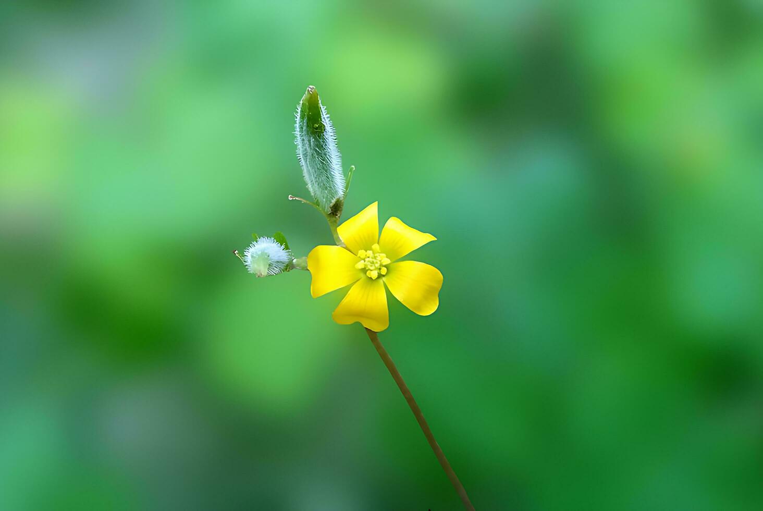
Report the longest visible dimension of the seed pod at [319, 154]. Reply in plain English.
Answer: Best guess, 1.1cm.
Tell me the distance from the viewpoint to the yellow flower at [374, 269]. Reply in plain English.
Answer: About 7.3cm from the camera.
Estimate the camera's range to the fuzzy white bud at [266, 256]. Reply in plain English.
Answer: It's about 6.5cm away.
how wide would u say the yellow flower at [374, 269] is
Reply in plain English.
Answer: Looks like 1.2cm.
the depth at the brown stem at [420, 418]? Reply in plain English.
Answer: It's 7.1cm away.
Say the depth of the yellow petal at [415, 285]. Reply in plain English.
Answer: The camera is 7.2cm from the yellow petal at [415, 285].
